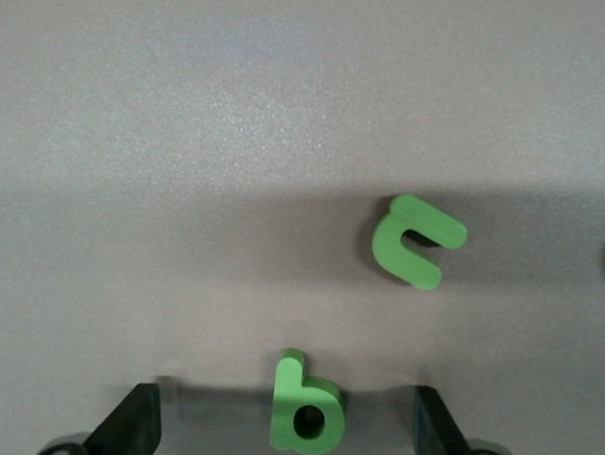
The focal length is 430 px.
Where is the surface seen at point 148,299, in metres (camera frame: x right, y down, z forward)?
(-0.052, 0.024, 0.146)

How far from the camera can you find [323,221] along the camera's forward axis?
13.8 centimetres

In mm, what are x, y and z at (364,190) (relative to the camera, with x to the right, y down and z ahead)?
(20, -12, 136)

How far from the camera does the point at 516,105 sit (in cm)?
12.9

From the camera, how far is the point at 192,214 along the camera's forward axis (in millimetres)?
142

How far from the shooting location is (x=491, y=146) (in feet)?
0.430

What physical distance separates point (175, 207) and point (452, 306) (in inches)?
3.76

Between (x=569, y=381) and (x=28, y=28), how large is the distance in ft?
0.683

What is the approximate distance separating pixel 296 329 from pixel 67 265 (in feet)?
0.267

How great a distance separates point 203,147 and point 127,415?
0.085 metres

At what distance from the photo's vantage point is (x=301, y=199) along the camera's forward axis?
0.454 feet

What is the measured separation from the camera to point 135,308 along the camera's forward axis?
0.147 m

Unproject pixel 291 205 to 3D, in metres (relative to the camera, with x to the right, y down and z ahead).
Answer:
(-0.003, -0.007, 0.139)

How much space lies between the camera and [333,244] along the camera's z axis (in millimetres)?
139

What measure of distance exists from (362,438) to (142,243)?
99 millimetres

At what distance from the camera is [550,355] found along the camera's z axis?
13.4 centimetres

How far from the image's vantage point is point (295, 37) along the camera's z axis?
0.440 feet

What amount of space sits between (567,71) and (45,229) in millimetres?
174
